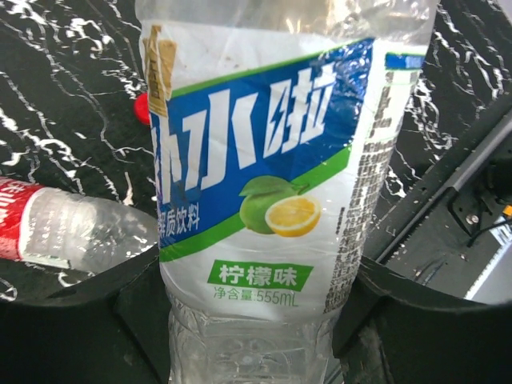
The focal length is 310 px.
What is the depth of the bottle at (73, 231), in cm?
26.3
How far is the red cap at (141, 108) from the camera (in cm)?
32.1
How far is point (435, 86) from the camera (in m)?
0.458
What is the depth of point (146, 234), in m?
0.281
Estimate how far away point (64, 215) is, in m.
0.254
